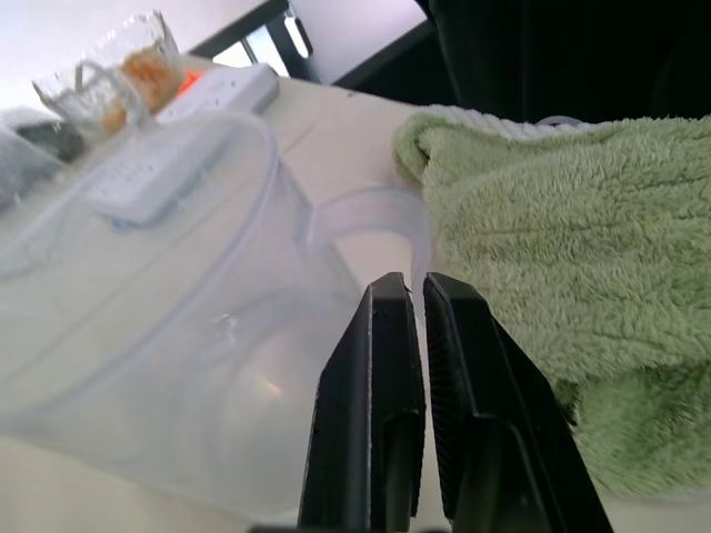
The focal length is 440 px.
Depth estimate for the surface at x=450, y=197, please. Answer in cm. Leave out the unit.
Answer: 17.9
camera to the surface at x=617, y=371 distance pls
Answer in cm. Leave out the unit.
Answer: 11.3
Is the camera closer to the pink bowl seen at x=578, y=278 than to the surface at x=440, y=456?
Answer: Pink bowl not visible
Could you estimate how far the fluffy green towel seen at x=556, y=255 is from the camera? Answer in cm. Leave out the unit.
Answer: 13.3
